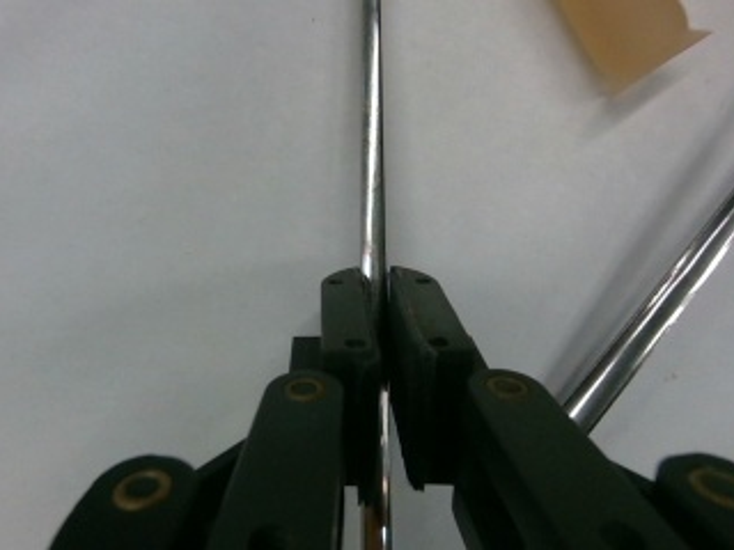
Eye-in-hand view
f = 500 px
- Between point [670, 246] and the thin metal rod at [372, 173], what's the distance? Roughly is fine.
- Around 0.07 m, point to point.
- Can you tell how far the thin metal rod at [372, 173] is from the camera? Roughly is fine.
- Its depth is about 0.12 m.
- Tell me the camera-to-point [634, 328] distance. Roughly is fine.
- Depth: 0.12 m.
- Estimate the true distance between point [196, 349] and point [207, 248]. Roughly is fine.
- The distance is about 0.02 m.
